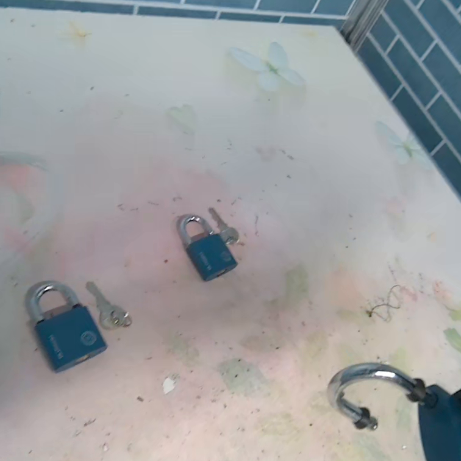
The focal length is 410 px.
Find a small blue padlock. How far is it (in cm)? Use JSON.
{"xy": [72, 342], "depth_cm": 29.6}
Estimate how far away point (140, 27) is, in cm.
49.6
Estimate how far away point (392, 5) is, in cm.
71.2
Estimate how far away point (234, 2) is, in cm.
58.2
